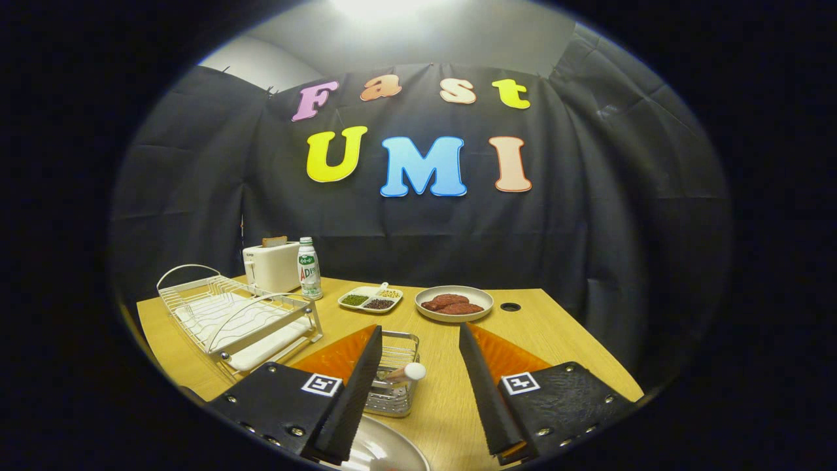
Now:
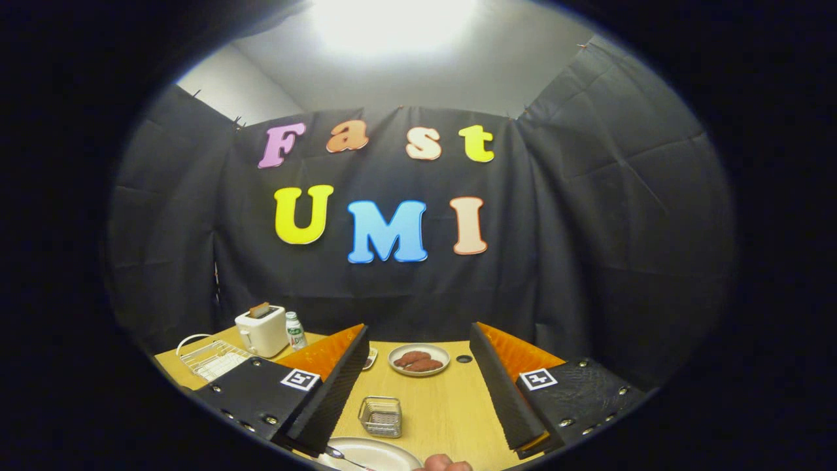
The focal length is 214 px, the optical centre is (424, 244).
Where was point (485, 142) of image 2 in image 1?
[519, 93]
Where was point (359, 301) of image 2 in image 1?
[390, 242]
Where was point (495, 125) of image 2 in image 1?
[527, 81]
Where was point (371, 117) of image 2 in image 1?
[403, 72]
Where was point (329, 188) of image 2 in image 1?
[363, 128]
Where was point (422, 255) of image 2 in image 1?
[461, 190]
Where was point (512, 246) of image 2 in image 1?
[558, 190]
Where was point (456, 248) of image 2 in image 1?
[498, 185]
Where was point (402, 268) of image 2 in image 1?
[439, 204]
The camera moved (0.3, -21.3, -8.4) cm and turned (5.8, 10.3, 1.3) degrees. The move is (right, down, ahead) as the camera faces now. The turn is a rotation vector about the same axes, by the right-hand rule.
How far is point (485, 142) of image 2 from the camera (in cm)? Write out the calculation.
In image 1: (519, 93)
Lens distortion: too large to triangulate
Depth ~ 101.4 cm
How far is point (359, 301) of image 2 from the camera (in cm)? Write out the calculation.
In image 1: (390, 242)
Lens distortion: too large to triangulate
Depth ~ 88.1 cm
